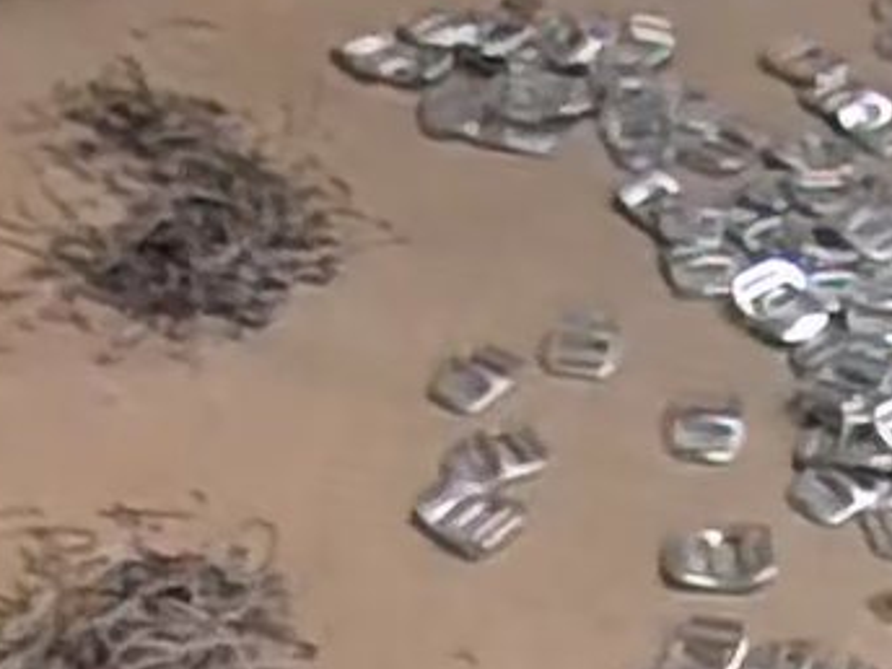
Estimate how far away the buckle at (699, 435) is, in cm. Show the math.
Opposite edges: (662, 433), (746, 433)
Actual size ≈ 3.2 cm
Apparent size = 746 − 662 = 84 px
Focal length ≈ 1980 px
Distance = focal length × actual size / apparent size = 1980 × 3.2 / 84 = 75.4 cm
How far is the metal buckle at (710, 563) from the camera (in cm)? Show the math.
Opposite edges: (658, 559), (775, 559)
Actual size ≈ 4.1 cm
Apparent size = 775 − 658 = 117 px
Distance = focal length × actual size / apparent size = 1980 × 4.1 / 117 = 69.4 cm
